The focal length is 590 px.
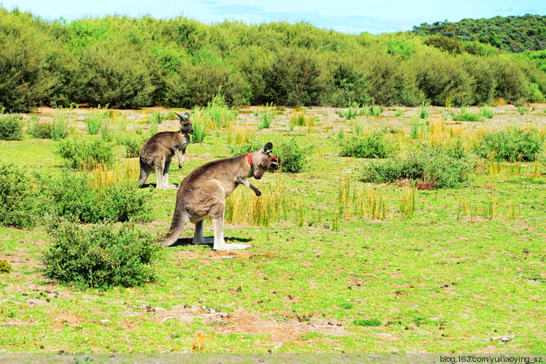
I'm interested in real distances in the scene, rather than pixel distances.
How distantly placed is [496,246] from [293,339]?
4596mm

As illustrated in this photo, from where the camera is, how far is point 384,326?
17.8ft

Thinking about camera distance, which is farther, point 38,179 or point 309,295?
point 38,179

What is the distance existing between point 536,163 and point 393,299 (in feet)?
31.9

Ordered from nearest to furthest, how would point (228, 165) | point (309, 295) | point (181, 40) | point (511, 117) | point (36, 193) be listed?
point (309, 295) → point (228, 165) → point (36, 193) → point (511, 117) → point (181, 40)

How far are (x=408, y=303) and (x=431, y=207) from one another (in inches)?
219

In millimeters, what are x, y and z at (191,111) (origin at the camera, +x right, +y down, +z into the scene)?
(-3648, -3173, 26344)

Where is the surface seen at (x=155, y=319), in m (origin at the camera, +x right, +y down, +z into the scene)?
(-1.08, 1.26, 5.39)

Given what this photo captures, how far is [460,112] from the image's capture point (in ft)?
105

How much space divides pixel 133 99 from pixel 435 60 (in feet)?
69.2

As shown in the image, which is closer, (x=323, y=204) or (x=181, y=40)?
(x=323, y=204)

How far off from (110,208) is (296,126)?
48.5 feet

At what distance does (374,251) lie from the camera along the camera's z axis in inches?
324

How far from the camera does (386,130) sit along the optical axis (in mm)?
18828

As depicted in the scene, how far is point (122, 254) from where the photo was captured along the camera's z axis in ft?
20.7

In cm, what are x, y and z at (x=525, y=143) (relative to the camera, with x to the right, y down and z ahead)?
(705, -108, 1638)

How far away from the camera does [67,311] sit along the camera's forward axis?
5402mm

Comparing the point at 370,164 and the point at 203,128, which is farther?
the point at 203,128

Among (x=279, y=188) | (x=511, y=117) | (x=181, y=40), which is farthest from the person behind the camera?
(x=181, y=40)

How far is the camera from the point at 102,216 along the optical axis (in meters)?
9.41

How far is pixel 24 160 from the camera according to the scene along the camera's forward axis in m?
14.8

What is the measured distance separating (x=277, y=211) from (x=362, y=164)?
14.5 ft

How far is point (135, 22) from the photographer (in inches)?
1613
